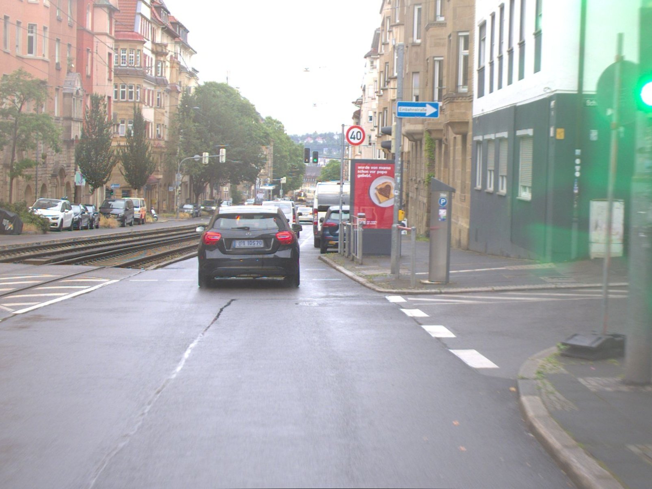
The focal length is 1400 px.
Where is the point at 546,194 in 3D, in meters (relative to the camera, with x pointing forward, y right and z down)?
(29.40, 4.64, -1.03)

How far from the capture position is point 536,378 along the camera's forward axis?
39.2 ft

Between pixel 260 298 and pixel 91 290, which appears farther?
pixel 91 290

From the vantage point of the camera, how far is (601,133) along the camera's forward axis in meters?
26.6

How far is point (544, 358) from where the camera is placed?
13.2 metres

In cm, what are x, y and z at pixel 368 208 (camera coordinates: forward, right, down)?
(3701, 114, -94)

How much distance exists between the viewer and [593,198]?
87.6ft

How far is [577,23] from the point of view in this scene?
86.8 feet

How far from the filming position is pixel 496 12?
1596 inches

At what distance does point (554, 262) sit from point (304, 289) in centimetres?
589

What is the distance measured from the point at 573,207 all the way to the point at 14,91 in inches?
1780

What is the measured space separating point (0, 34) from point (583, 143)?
2128 inches

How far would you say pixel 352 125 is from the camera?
130 feet

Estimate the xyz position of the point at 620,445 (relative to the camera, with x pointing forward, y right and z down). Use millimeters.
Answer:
(8727, 1838, 1246)

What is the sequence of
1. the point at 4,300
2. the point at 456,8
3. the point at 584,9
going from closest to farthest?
1. the point at 4,300
2. the point at 584,9
3. the point at 456,8

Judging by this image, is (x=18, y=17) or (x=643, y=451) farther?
(x=18, y=17)

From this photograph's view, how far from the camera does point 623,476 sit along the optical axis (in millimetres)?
7714

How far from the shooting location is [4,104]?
65793mm

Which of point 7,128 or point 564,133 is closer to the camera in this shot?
point 564,133

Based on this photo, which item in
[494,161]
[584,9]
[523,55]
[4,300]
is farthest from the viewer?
[494,161]

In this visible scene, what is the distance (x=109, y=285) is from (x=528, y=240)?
1124 cm

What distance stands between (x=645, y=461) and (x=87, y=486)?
3.23 meters

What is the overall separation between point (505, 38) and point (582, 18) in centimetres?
1225
